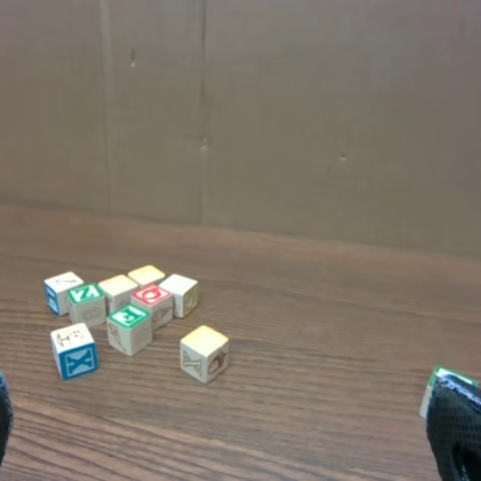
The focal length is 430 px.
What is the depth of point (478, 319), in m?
0.446
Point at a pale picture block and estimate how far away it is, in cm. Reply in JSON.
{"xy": [203, 346], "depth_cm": 35.2}
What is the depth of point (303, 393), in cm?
34.8
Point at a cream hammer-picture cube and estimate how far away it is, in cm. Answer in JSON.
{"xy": [177, 285], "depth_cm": 43.9}
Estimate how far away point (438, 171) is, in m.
0.544
